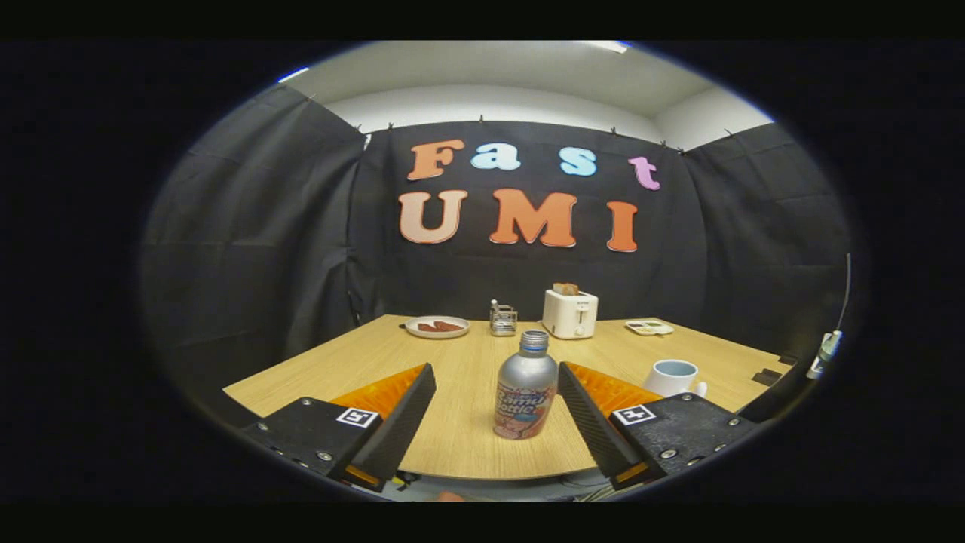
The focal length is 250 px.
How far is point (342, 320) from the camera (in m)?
0.853
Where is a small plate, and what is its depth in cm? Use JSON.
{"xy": [430, 319], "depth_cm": 82.4}
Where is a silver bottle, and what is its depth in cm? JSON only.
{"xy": [531, 370], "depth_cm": 22.3}
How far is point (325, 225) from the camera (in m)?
0.782
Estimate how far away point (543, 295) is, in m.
0.865
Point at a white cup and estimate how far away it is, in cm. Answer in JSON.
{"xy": [661, 378], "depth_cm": 23.3}
